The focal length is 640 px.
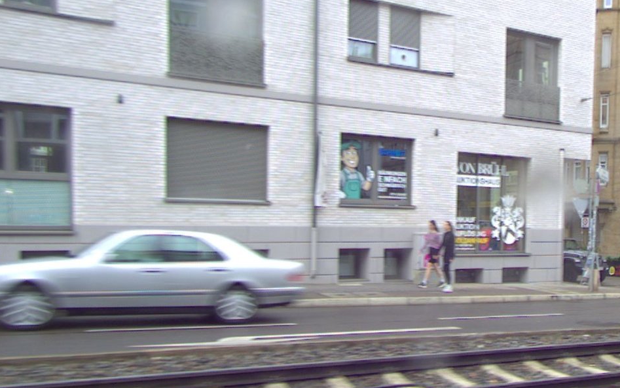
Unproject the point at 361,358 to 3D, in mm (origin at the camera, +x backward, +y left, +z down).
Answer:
(-6952, -560, 1728)

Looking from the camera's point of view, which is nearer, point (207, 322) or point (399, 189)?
point (207, 322)

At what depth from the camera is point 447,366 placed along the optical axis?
710 centimetres

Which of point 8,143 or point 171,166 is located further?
point 171,166

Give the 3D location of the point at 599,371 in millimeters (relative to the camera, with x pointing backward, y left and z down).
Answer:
(-6197, -2984, 1758)

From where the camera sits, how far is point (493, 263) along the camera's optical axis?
18461 mm

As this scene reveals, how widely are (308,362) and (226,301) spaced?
3.74 m

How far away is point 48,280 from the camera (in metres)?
9.54

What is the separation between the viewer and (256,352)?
7162 mm

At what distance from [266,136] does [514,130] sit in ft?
24.9

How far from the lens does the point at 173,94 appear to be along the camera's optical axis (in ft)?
50.5

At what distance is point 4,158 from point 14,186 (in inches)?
22.0

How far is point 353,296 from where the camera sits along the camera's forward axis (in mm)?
14004

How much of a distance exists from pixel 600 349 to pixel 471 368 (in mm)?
2077

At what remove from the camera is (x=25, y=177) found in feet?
47.7

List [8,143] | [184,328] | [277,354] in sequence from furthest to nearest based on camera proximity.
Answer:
1. [8,143]
2. [184,328]
3. [277,354]

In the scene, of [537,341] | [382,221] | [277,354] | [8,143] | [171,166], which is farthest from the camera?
[382,221]

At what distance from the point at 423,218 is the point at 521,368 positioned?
34.7 feet

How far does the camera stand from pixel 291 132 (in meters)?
16.4

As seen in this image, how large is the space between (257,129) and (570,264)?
14702 mm

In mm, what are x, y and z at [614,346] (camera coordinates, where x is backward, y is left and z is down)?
(-8248, -4188, 2006)

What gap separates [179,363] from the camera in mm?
6777
